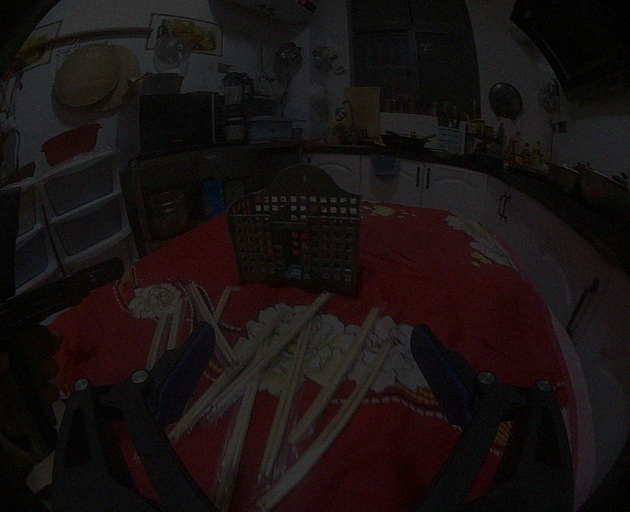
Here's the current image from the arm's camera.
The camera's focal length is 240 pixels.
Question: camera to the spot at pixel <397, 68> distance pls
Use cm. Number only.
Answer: 155.3

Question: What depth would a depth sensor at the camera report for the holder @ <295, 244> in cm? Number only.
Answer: 32.9

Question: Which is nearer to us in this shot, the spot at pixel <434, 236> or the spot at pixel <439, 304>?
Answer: spot at pixel <439, 304>

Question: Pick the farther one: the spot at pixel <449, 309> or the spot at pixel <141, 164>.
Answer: spot at pixel <141, 164>

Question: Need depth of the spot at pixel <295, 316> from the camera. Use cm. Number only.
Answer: 28.4

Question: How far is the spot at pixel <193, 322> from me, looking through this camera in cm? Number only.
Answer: 26.6

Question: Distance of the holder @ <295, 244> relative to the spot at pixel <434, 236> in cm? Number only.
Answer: 32.4

